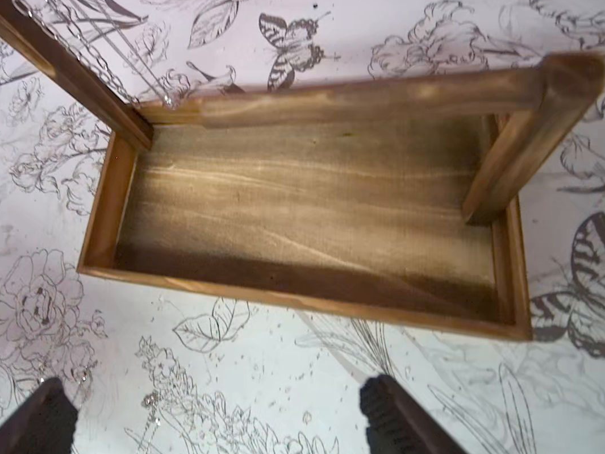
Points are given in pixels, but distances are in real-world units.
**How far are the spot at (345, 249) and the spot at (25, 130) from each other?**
roughly 15.1 inches

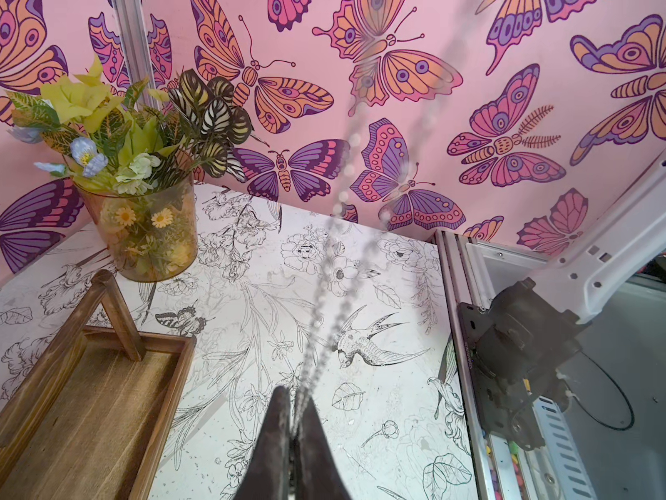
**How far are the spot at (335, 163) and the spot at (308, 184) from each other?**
roughly 3.3 inches

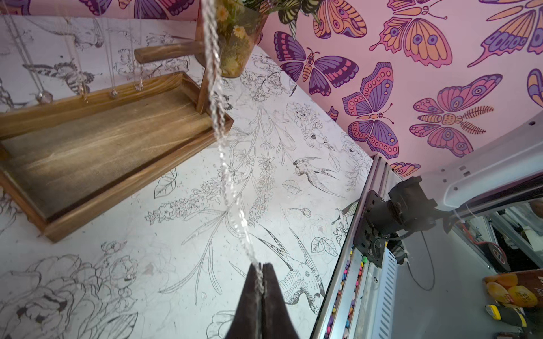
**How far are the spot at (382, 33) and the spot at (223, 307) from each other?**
roughly 28.5 inches

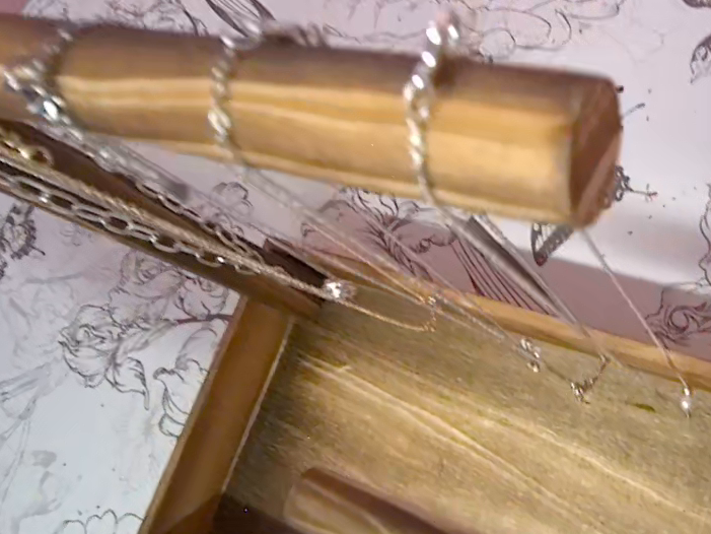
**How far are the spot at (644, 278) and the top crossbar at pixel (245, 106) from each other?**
roughly 10.0 inches

